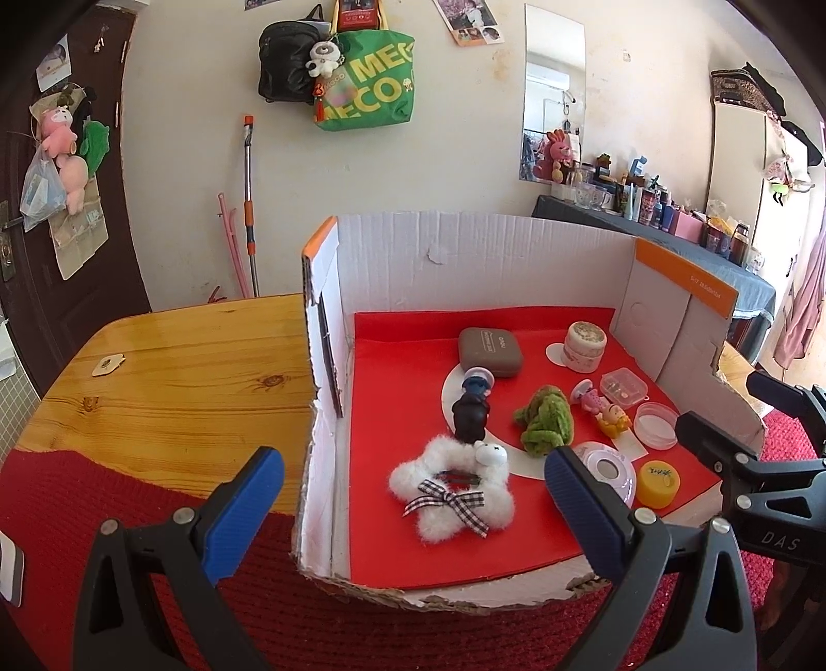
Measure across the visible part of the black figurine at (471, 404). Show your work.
Real span ~ 2.0 cm
Endpoints: (455, 402), (489, 408)
Apparent span = sqrt((489 - 455)**2 + (408 - 402)**2) = 35 px
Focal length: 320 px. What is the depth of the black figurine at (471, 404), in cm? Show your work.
Depth = focal length * real span / apparent span = 320 * 2.0 / 35 = 18.3 cm
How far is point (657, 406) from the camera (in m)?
0.182
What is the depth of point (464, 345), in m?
0.236
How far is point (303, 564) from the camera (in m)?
0.082
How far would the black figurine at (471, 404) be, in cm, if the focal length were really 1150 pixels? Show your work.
Depth = focal length * real span / apparent span = 1150 * 2.0 / 35 = 65.7 cm
